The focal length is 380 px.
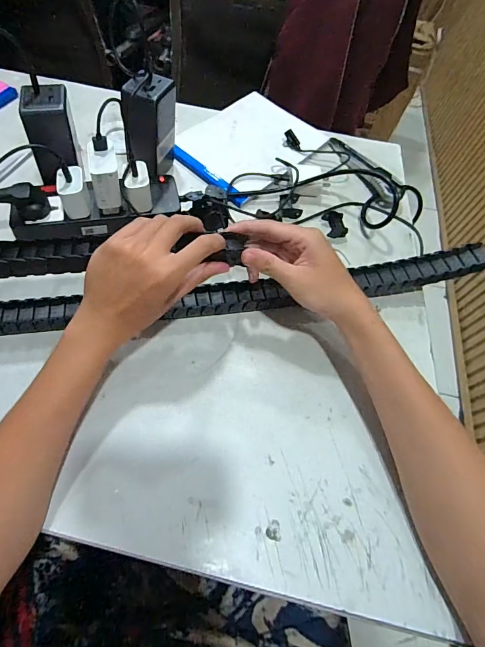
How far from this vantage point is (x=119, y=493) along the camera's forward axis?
13.36 inches

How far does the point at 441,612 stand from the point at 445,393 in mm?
1208

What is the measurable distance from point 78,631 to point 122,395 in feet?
1.035

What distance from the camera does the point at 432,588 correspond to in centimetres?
36.0

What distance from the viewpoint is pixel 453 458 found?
343 millimetres

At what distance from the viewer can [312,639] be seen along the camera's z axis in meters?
0.522

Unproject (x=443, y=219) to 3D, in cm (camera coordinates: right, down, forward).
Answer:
(90.8, -49.9, 181.2)

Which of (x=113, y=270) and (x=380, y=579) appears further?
(x=380, y=579)

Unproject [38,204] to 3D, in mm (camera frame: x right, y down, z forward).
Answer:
(-234, -136, 393)

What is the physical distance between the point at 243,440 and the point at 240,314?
0.129 meters

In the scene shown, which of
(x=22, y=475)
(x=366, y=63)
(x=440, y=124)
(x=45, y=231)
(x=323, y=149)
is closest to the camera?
(x=22, y=475)

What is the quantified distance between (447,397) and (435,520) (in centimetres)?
119.1

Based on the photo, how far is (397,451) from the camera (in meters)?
0.371

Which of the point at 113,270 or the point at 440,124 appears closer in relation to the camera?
the point at 113,270

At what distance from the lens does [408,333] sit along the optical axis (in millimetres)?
465

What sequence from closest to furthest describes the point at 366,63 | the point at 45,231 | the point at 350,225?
the point at 45,231 → the point at 350,225 → the point at 366,63

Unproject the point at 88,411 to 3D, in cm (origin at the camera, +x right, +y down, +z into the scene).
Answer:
(-14.5, 7.8, 36.0)

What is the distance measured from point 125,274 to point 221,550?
232mm

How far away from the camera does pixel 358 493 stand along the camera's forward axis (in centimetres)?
38.0

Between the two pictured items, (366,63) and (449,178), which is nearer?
(366,63)

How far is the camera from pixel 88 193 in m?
0.403

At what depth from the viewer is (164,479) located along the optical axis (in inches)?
13.77

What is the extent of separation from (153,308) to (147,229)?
65 mm
